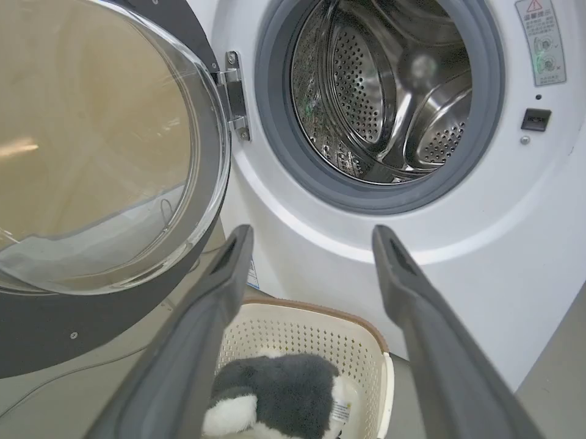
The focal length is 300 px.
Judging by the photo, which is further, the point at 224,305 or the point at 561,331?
the point at 561,331

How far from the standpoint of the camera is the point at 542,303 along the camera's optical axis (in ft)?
1.148

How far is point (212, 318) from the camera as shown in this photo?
0.257 feet

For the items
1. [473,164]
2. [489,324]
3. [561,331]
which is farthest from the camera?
[561,331]

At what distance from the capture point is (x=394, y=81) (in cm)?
68.2

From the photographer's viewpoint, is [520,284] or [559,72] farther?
[520,284]

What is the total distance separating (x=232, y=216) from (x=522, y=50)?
0.535 meters

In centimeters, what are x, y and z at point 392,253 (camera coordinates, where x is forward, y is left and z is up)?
(9.2, -3.1, -1.1)

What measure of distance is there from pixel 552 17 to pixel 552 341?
0.631 m

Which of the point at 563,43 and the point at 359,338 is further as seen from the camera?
the point at 359,338

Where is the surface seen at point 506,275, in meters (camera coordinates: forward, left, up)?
(0.360, -0.269, -0.070)

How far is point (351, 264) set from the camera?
19.95 inches

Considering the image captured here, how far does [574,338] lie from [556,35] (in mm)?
639

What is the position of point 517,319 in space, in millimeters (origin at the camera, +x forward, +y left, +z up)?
(380, -301, -134)

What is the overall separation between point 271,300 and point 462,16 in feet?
1.567

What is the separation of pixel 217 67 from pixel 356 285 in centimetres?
41.6

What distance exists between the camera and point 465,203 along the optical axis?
366mm

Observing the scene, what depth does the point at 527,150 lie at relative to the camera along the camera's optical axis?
0.984 ft

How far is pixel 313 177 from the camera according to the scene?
500 mm

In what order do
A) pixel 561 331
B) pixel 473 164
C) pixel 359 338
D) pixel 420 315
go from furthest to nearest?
pixel 561 331 > pixel 359 338 > pixel 473 164 > pixel 420 315

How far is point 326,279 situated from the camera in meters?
0.562

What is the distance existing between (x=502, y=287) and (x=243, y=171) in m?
0.442

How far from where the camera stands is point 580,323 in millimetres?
604
